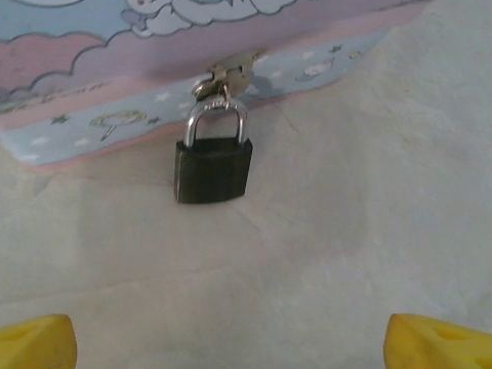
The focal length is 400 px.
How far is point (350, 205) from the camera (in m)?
0.20
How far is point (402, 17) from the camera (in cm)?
15.0
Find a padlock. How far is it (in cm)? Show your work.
Pixel: (213, 167)
Edge pixels: (176, 146), (252, 146)
Apparent span = 252 - 176 = 76 px
Real span ≈ 3.2 cm
Distance = focal length * real span / apparent span = 400 * 3.2 / 76 = 16.8 cm
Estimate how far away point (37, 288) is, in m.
0.17
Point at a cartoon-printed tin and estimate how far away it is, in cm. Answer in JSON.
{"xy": [72, 45], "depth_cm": 11.3}
